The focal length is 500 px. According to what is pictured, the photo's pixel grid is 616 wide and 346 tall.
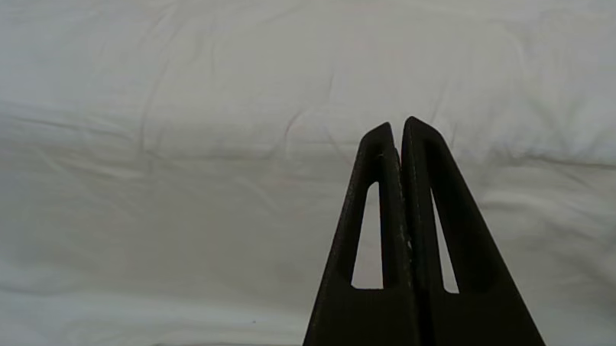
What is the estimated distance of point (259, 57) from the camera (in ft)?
1.288

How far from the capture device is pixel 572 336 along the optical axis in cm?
43.6

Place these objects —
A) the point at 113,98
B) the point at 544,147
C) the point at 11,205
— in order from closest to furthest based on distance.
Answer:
the point at 544,147
the point at 113,98
the point at 11,205

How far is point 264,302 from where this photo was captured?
1.559 ft

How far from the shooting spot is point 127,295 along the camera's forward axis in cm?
50.3

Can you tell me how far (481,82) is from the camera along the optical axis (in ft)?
1.193

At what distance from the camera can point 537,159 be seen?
35.5cm

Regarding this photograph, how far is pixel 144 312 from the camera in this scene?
1.640ft

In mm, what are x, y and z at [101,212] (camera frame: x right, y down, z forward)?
(-172, 33, 435)

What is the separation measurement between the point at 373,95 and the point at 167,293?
28.2 centimetres

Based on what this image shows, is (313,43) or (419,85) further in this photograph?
(313,43)

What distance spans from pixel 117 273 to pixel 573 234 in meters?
0.404

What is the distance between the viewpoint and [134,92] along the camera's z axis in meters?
0.384

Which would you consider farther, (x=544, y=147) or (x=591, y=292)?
(x=591, y=292)

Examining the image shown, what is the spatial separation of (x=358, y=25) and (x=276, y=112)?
0.379 feet

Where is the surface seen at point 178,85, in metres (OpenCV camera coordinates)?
(-0.097, -0.066, 0.383)

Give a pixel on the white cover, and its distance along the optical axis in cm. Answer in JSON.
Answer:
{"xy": [247, 108], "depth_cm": 37.0}

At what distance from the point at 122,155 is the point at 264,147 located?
0.361 feet
